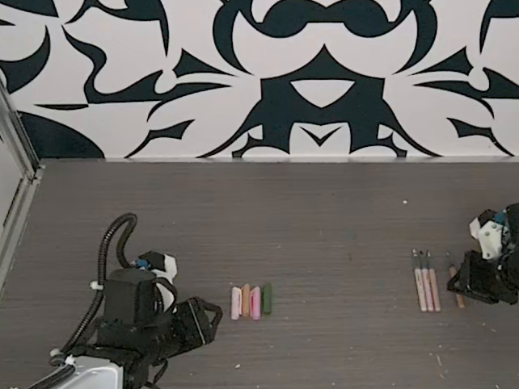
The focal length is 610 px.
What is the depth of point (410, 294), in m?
1.030
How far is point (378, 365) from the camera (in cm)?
94.8
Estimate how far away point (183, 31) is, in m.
1.058
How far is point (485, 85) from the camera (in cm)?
115.1
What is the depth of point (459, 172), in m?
1.241
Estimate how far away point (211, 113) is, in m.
1.183
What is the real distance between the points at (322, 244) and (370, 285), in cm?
11.9
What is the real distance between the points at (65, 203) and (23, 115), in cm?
18.6
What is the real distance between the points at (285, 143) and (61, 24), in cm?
46.2
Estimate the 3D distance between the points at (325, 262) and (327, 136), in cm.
28.5
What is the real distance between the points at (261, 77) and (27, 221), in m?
0.533
